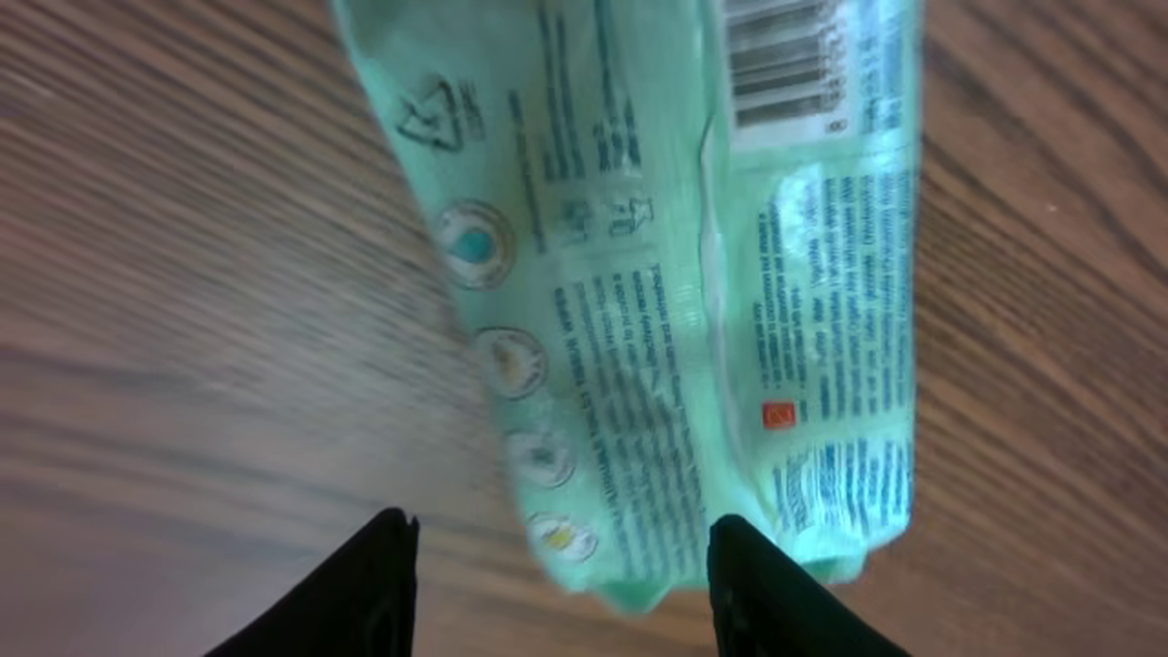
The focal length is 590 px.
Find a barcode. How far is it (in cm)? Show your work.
Pixel: (785, 33)
Endpoints: (728, 64), (844, 55)
Apparent size = √((844 - 728)² + (64 - 55)²) = 116 px
True size ≈ 1.4 cm
Depth = focal length · true size / apparent size = 590 · 1.4 / 116 = 7.1 cm
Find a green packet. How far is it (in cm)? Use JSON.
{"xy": [654, 146], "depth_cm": 8.2}
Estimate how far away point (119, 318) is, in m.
0.115
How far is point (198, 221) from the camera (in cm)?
10.7
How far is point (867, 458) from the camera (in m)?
0.103
